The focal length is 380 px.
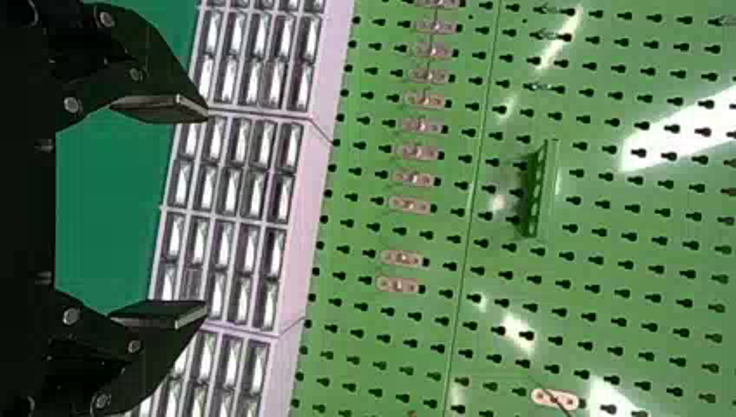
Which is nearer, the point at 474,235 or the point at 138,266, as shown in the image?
the point at 138,266

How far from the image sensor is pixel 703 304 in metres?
0.62

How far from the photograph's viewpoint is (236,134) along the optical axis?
58.0cm

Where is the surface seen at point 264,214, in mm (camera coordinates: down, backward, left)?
(4, -565, 158)

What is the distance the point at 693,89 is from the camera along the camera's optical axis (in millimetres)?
650

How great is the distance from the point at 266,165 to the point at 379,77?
0.30 m

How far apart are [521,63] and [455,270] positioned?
0.40m

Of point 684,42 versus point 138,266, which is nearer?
point 138,266

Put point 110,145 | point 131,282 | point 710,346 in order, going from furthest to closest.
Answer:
point 710,346 → point 131,282 → point 110,145

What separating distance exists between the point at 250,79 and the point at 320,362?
0.51 metres

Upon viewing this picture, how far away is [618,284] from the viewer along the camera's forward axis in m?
0.64

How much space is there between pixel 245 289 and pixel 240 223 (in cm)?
10.0

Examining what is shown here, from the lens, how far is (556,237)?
661mm

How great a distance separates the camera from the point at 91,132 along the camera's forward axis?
0.45 metres

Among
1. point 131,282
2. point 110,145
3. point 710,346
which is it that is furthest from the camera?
point 710,346

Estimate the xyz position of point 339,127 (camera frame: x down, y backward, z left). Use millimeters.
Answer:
(-162, -723, 58)

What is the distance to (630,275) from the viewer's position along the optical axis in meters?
0.64

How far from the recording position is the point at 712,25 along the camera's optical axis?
0.66 meters

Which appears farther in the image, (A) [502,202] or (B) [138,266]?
(A) [502,202]

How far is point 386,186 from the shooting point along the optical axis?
703mm

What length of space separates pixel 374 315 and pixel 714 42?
0.77 metres

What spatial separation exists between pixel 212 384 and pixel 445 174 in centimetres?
51.4

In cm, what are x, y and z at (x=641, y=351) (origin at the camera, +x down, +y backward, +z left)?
(23.8, -63.1, -46.2)
